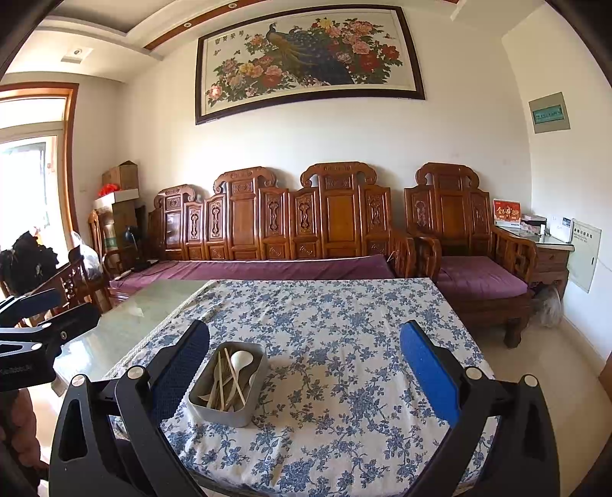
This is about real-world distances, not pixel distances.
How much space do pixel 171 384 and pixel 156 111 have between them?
2.553 m

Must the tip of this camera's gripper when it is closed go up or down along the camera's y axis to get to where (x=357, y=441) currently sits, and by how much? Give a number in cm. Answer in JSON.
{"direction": "down", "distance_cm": 28.1}

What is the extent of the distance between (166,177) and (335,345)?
206.5 centimetres

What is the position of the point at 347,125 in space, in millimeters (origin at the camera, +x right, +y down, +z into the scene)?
(301, -931, 1456)

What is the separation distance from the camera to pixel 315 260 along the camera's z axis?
61.27 inches

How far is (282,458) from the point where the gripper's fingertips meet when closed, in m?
0.338

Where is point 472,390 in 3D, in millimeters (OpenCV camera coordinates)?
(56, 44, 54)

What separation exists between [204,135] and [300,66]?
96.1cm

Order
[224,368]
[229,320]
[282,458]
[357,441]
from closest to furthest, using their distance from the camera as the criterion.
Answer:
1. [282,458]
2. [357,441]
3. [224,368]
4. [229,320]

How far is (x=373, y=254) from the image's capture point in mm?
1548

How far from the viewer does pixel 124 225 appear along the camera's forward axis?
1.690 meters

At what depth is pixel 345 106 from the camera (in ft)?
4.634

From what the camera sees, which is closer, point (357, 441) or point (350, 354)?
point (357, 441)

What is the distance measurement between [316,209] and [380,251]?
518 millimetres

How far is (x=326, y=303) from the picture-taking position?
0.796m

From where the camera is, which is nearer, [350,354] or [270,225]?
[350,354]

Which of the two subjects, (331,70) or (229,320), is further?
(331,70)

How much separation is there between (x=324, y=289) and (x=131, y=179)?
7.234ft

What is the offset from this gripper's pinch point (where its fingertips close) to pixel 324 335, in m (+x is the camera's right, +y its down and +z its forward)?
(0.054, 0.178, 0.501)

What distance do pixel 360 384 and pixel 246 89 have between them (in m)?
1.967

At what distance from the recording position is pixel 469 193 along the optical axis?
1.349 metres

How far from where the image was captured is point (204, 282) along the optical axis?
105.9 cm

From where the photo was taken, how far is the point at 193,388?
1.252 ft

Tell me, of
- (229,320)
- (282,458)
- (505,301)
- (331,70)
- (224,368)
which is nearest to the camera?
(282,458)

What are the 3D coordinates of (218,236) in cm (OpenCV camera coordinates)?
(-67.8, -17.3, 175.9)

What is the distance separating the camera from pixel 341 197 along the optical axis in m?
1.554

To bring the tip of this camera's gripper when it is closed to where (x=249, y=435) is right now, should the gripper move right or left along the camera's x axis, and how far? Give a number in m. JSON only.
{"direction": "left", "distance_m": 0.101}
